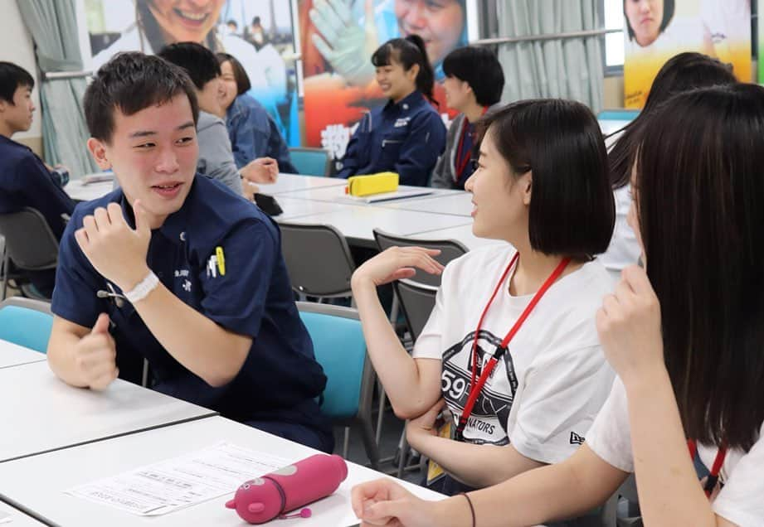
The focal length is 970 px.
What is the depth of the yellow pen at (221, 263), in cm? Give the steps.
Edge pixels: (219, 246), (222, 276)
True span across the line of sight ≈ 6.1 cm
Span in pixels = √((222 − 219)² + (276 − 246)²) = 30 px
Distance from the camera = focal length × true span / span in pixels = 970 × 6.1 / 30 = 197.2 cm
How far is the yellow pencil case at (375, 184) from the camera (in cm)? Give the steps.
Edge pixels: (346, 188), (399, 181)
True span across the line of sight ≈ 25.5 cm
Span in pixels = √((399 − 346)² + (188 − 181)²) = 53 px
Distance from the camera = focal length × true span / span in pixels = 970 × 25.5 / 53 = 466.7 cm
